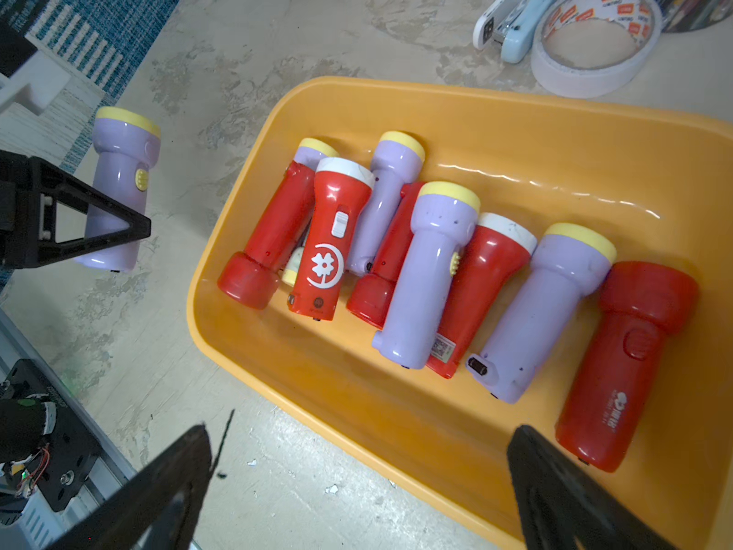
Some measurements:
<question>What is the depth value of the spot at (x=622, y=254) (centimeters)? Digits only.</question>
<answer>24</answer>
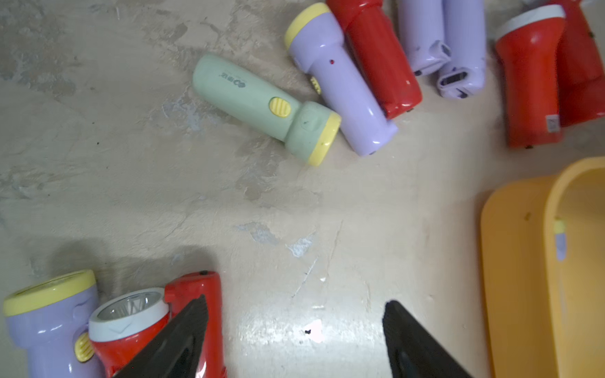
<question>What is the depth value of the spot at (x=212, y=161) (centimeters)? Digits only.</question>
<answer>21</answer>
